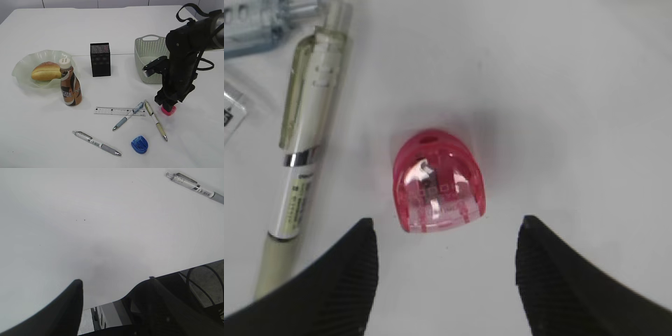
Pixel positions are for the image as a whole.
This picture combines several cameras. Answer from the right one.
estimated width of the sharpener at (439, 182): 0.035 metres
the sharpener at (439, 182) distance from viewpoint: 0.135 metres
